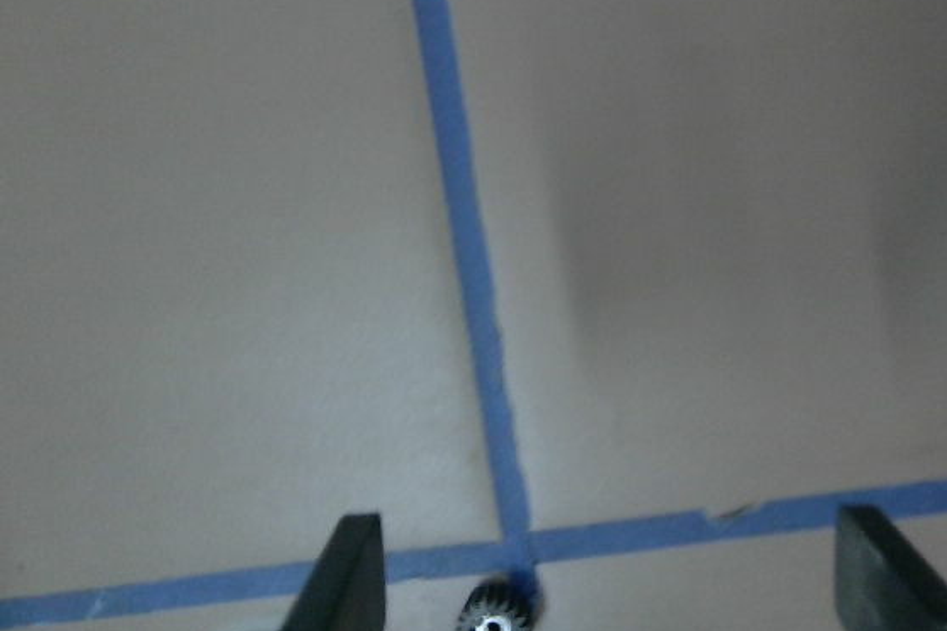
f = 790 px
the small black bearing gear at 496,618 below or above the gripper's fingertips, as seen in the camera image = Below.
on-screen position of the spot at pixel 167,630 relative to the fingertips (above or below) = Below.
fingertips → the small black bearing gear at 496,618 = 0.092 metres.
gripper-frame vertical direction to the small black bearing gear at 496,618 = Down.
